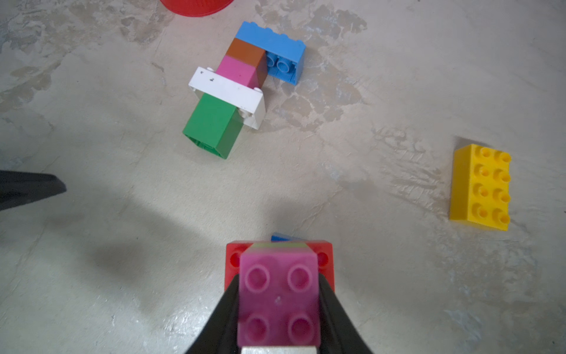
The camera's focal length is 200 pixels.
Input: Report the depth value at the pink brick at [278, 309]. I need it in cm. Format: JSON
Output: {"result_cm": 7.5}
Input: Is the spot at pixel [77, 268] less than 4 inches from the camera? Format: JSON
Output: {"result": false}
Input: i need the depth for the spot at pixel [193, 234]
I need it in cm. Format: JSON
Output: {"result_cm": 18.2}
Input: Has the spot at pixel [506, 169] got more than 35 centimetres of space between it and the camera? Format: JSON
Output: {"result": false}
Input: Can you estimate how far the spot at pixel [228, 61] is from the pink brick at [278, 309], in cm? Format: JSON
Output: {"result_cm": 18.4}
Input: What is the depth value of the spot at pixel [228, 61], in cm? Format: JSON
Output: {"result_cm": 18.1}
